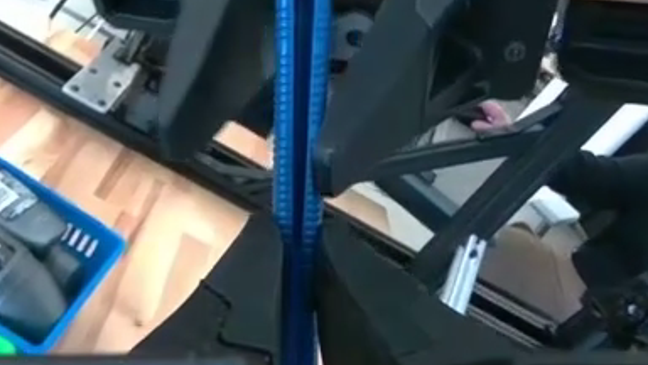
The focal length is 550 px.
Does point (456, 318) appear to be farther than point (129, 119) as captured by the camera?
No

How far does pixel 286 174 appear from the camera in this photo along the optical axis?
10.1 cm

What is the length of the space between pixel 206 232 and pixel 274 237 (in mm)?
449

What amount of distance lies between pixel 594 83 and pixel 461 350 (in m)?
0.12

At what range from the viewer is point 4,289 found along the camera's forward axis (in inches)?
11.01

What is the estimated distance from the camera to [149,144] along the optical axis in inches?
22.11

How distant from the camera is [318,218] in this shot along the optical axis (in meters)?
0.10

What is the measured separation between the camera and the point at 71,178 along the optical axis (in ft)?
1.55

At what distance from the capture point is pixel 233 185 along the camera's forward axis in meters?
0.58

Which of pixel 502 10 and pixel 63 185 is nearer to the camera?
pixel 502 10

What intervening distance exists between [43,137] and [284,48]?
482mm

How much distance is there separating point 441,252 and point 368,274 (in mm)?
526

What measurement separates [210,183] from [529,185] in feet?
1.03

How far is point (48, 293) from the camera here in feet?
0.97

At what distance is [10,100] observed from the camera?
51.3cm

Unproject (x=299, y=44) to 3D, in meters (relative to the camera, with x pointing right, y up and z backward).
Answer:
(-0.004, 0.024, -0.093)

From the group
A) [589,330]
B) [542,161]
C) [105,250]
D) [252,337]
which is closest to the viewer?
[252,337]

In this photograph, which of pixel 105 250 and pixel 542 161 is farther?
pixel 542 161

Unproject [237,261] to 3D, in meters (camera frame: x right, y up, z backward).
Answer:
(-0.013, -0.012, -0.084)

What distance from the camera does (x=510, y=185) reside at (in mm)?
537

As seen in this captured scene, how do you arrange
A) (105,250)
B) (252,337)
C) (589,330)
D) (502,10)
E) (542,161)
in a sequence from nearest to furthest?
(252,337) → (502,10) → (105,250) → (542,161) → (589,330)

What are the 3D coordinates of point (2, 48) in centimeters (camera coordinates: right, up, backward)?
(-35.1, 14.6, -54.6)

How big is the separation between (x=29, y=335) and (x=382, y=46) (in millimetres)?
266
